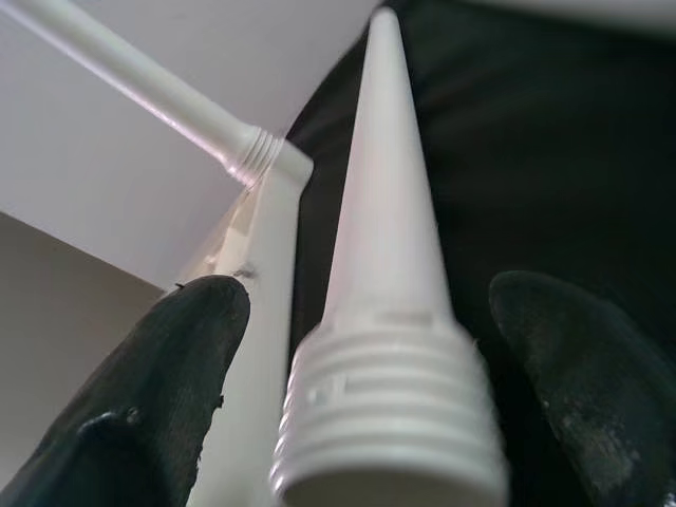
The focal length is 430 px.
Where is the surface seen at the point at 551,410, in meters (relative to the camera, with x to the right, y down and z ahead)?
(0.039, 0.029, 0.078)

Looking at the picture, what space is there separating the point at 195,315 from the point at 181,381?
14 millimetres

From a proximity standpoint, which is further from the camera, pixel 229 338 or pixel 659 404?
pixel 229 338

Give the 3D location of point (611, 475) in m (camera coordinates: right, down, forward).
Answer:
(0.042, 0.035, 0.066)

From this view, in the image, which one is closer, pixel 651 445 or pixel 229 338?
pixel 651 445

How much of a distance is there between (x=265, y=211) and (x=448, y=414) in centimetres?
20.1

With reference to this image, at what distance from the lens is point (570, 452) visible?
73mm

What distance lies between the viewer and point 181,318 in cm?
7.4

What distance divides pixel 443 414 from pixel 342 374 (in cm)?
2.2

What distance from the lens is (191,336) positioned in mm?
72

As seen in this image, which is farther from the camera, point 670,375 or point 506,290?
point 506,290

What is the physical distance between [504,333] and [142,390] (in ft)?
0.25

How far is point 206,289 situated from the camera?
0.284ft

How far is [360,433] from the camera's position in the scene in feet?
0.27

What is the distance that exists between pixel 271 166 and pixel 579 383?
271mm

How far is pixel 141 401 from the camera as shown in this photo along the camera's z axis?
5.9cm

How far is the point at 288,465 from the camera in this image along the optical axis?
0.278 ft

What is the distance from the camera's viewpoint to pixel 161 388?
2.45 inches

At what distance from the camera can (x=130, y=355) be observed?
0.07 metres

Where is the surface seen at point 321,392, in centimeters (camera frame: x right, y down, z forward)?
(-0.3, 3.1, 9.2)
